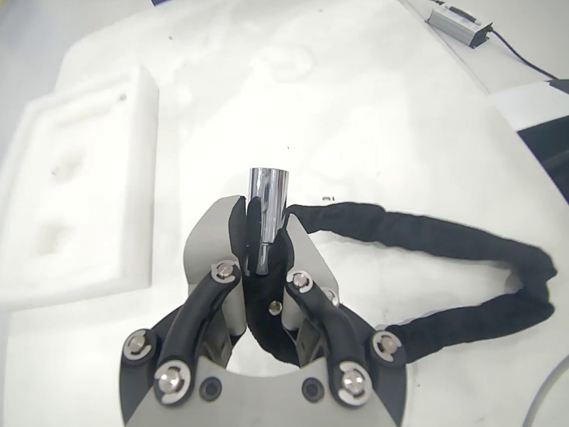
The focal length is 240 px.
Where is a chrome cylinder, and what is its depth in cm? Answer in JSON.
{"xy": [269, 184], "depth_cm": 11.4}
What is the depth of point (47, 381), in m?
0.218
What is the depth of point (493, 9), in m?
1.102
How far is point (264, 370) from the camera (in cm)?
19.1
